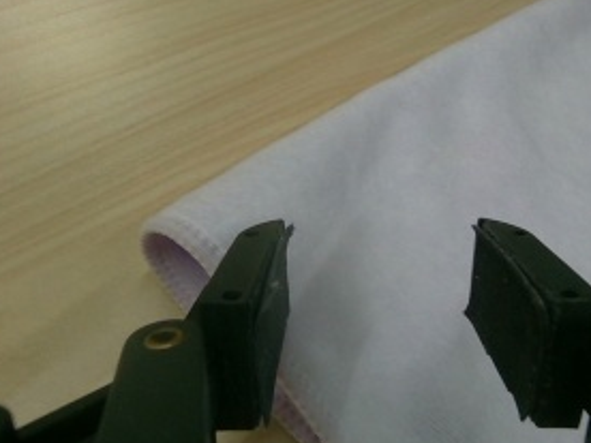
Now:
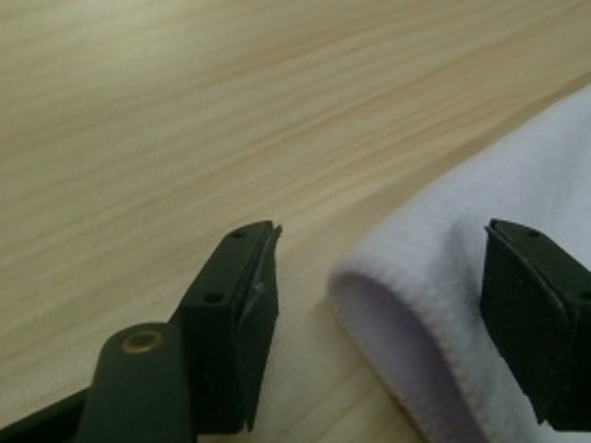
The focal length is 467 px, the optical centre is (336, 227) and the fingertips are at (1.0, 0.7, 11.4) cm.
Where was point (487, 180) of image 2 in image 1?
[298, 151]
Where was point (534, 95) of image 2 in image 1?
[362, 84]
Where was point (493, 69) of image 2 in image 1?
[327, 65]
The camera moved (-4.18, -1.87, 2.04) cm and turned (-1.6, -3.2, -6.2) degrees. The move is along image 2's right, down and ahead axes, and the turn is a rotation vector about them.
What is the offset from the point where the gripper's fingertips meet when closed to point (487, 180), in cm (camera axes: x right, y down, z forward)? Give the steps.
Same point in image 1: (298, 151)
Lens distortion: small
With the camera's turn undone = (298, 151) rotated by (1.6, 3.2, 6.2) degrees = (333, 136)
Parallax in x = 333 - 487 = -154 px
Pixels from centre = 333 - 336 = -3 px
Depth = (focal length * move right - pixels from centre * move ahead) / parallax = (467 * (-4.18) - (-3) * 2.04) / (-154) = (-1952.06 - (-6.12)) / (-154) = -1945.94 / (-154) = 12.6 cm
Right of the camera = (x - centre x) * depth / focal length = (487 - 336) * 12.6 / 467 = 4.1 cm
Down from the camera = (y - centre y) * depth / focal length = (180 - 227) * 12.6 / 467 = -1.3 cm
From the fingertips = (right, down, depth) - fingertips = (4.1, -1.3, 12.6) - (1.0, 0.7, 11.4) = (3.1, -2.0, 1.2) cm
Between the fingers? no
